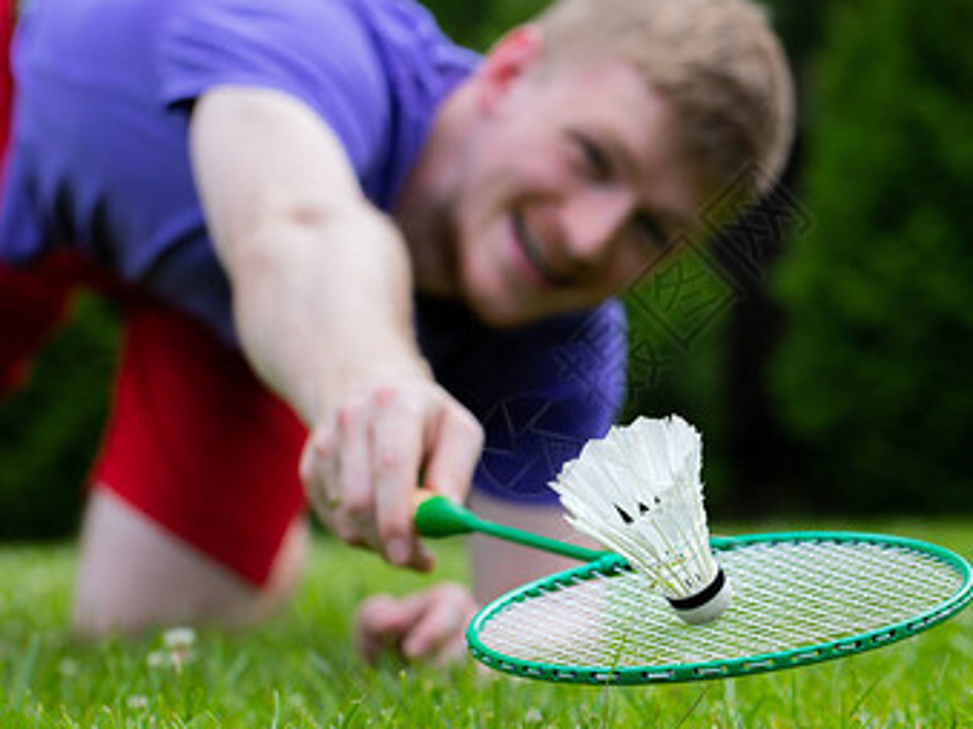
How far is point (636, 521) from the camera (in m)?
1.23
